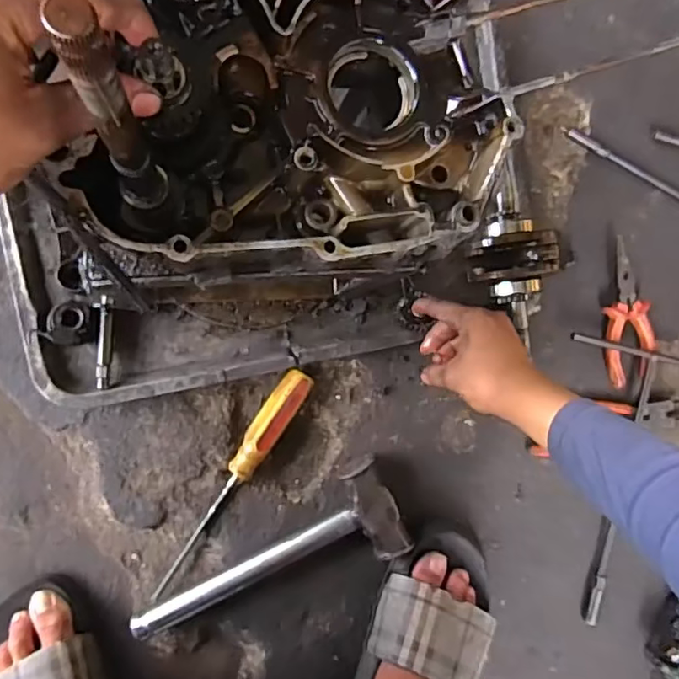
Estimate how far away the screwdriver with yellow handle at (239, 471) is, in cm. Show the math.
Edge pixels: (304, 372), (150, 602)
Physical size parallel to the image plane ≈ 26.5 cm
Apparent size = √((304 - 150)² + (602 - 372)²) = 277 px
Focal length ≈ 570 px
Depth = focal length × physical size / apparent size = 570 × 26.5 / 277 = 54.5 cm
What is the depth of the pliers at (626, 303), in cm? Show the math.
Edge pixels: (618, 234), (623, 388)
Physical size parallel to the image plane ≈ 16.6 cm
Apparent size = √((623 - 618)² + (388 - 234)²) = 154 px
Depth = focal length × physical size / apparent size = 570 × 16.6 / 154 = 61.4 cm
